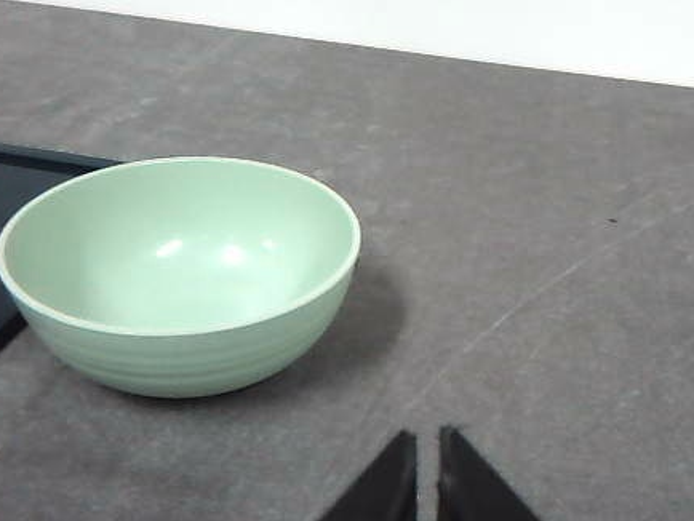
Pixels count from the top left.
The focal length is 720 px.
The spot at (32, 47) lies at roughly 64.3 cm from the camera.
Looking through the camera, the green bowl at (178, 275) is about 36.6 cm away.
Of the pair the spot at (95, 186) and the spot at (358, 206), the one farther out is the spot at (358, 206).
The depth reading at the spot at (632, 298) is 36.7 cm.
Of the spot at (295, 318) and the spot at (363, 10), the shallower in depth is the spot at (295, 318).
